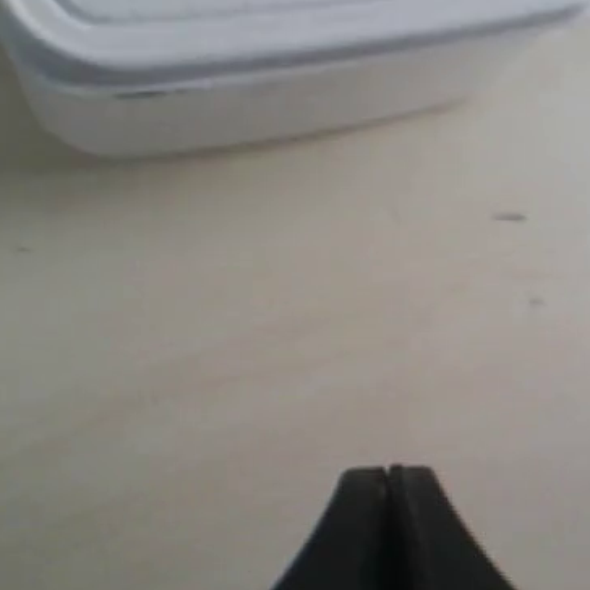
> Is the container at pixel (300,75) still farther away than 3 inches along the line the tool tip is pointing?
Yep.
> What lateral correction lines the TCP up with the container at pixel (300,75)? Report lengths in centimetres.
2 to the left
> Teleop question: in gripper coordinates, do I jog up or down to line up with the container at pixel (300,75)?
up
